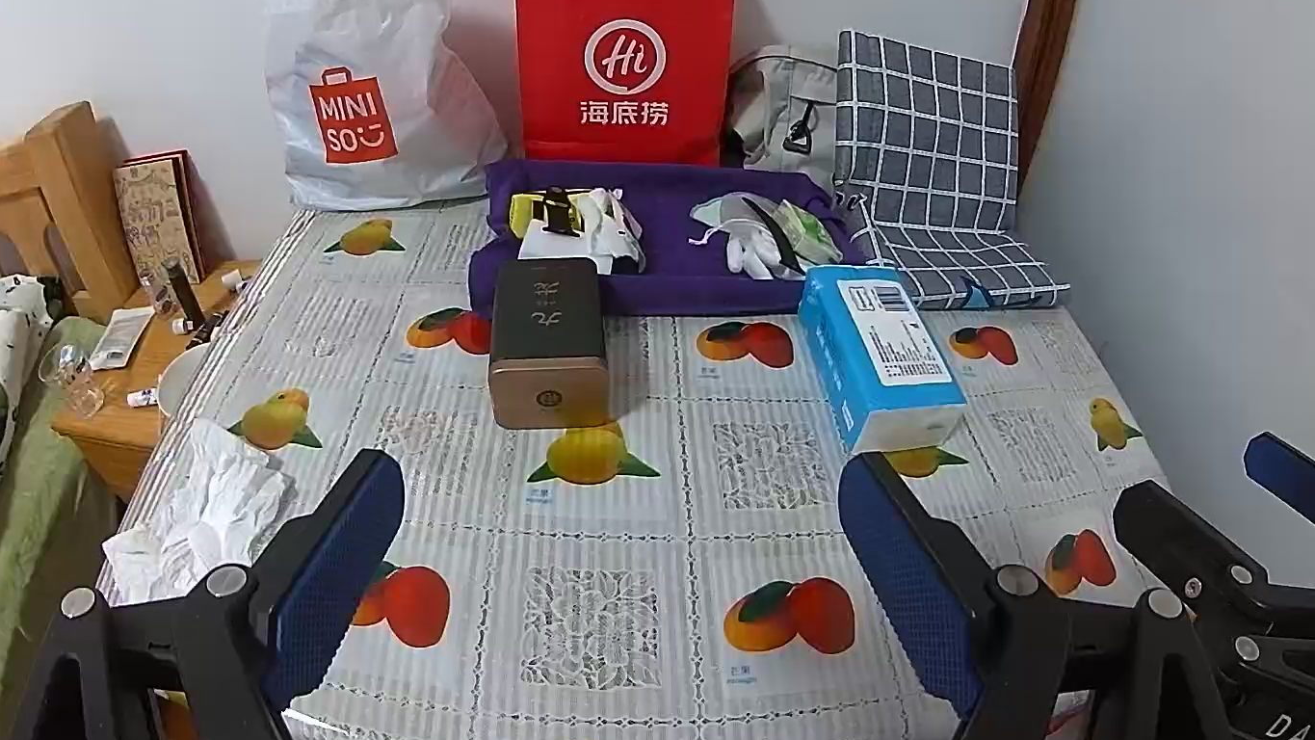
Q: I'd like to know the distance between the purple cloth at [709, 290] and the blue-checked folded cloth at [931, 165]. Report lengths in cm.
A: 33.4 centimeters
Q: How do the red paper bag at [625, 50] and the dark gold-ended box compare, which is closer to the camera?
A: The dark gold-ended box
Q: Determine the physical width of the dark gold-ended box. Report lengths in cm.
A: 7.8 centimeters
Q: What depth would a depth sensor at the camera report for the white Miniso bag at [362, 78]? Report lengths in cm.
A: 49.6 centimeters
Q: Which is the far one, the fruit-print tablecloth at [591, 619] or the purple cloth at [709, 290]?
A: The purple cloth
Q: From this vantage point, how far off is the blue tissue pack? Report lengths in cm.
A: 40.7 centimeters
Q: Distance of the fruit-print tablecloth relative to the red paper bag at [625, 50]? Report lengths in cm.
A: 52.5 centimeters
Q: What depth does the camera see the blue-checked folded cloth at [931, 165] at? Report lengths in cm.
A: 60.4 centimeters
